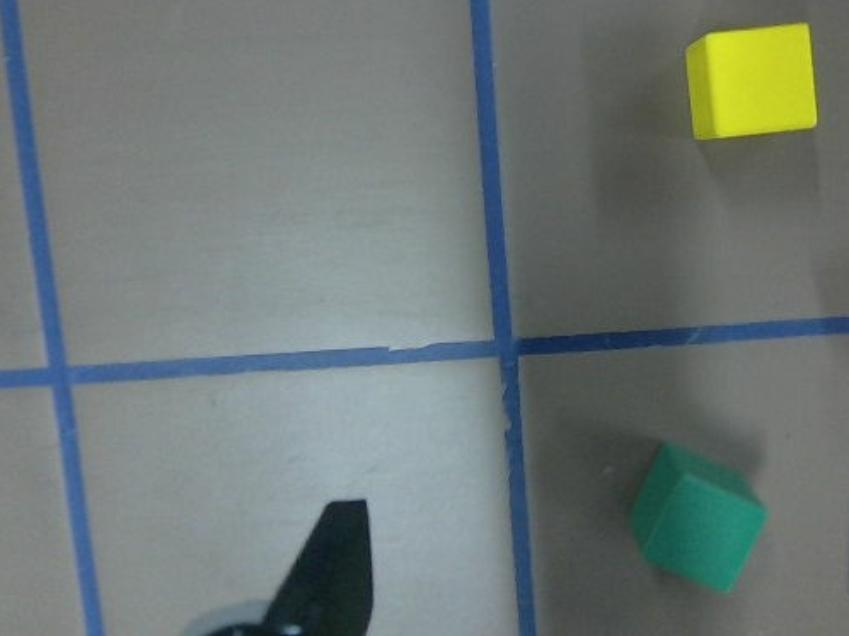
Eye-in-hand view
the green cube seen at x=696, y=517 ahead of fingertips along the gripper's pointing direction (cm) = 22.5
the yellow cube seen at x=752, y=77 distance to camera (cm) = 37.7
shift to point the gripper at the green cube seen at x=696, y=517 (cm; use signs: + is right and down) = 6.2, 11.3
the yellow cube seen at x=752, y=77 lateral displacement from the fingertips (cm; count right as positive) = 8.6
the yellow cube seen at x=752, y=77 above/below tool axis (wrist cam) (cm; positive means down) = -10.5
